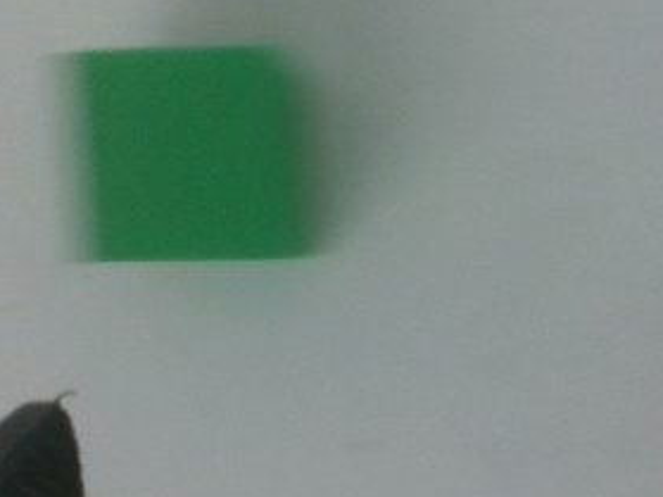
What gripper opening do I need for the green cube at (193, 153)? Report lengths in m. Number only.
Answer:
0.047
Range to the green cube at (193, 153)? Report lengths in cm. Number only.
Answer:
24.0
